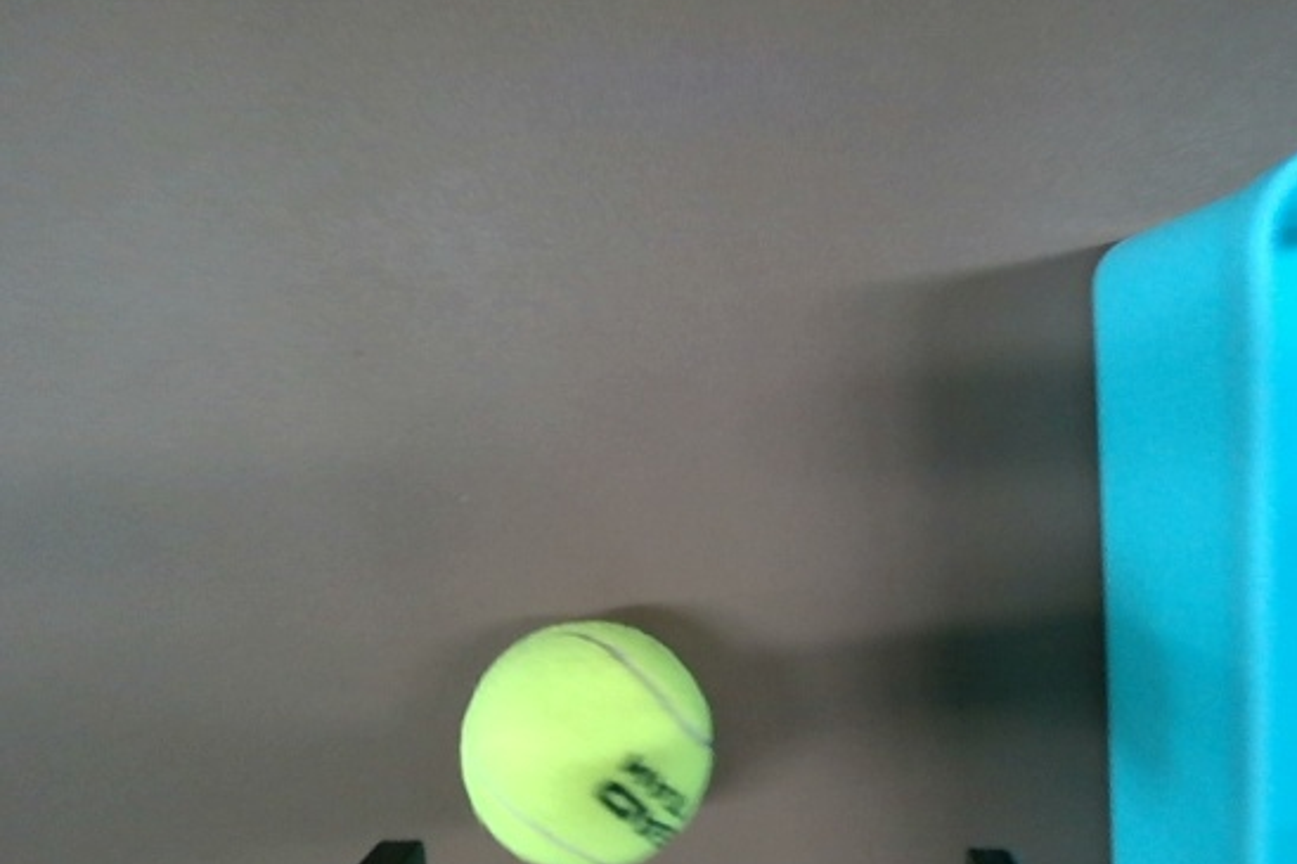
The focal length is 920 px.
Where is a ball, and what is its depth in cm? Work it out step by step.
Position in the image: (588, 746)
Edge pixels: (495, 838), (675, 657)
Size in pixels = √((675 − 495)² + (838 − 657)²) = 255 px
True size ≈ 6.1 cm
Depth = focal length × true size ÷ size in pixels = 920 × 6.1 ÷ 255 = 22.0 cm
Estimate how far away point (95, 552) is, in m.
0.268
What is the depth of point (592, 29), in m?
0.239
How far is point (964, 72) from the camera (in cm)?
24.4
